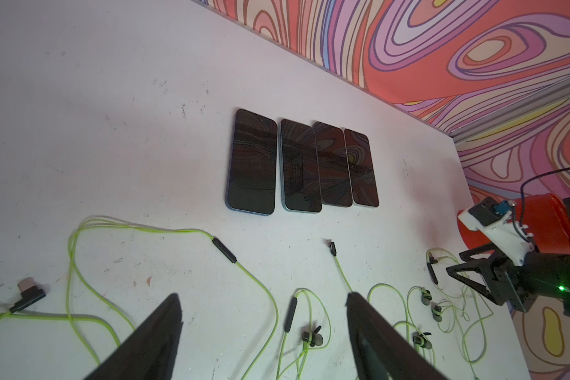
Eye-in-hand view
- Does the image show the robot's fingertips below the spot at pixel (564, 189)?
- yes
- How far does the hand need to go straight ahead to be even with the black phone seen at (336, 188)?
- 27.0 cm
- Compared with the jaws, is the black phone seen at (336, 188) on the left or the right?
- right
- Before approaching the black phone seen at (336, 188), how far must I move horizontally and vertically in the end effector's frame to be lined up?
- right: 12.7 cm, then down: 8.7 cm
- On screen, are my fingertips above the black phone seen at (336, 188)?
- no
